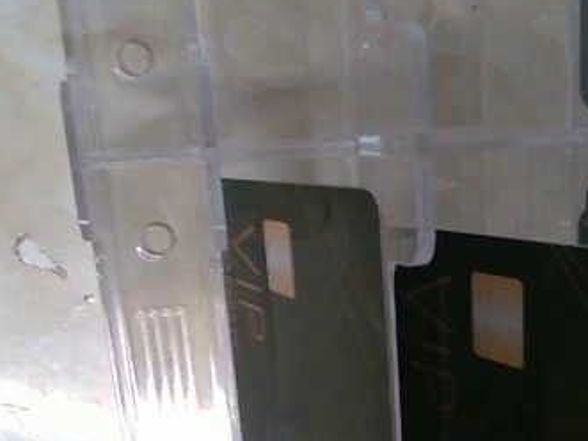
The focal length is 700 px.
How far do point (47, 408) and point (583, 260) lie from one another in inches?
4.96

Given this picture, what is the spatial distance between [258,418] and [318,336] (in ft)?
0.075

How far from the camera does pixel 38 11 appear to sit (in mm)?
146

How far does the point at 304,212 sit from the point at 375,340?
2.0 centimetres

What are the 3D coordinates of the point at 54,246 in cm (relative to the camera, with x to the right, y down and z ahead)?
(-5.1, 0.6, 15.2)

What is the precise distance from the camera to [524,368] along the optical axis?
7.3cm

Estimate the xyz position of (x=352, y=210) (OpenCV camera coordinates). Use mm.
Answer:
(7, -1, 87)

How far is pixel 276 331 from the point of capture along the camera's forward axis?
10.2 cm

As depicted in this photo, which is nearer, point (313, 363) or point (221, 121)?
point (313, 363)

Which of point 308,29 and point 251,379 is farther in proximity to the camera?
point 308,29

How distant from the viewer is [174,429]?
0.513ft

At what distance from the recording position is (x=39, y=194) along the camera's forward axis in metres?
0.150

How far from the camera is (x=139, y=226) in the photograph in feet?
0.493

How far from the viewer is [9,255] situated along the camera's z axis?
152mm

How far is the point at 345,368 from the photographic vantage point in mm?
91

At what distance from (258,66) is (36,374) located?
82 millimetres

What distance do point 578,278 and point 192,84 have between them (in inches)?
3.79

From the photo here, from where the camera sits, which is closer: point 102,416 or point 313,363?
point 313,363

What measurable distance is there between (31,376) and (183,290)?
0.039 meters

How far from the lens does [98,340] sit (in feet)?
0.506

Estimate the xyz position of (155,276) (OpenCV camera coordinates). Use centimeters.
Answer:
(-3.0, 1.2, 15.2)
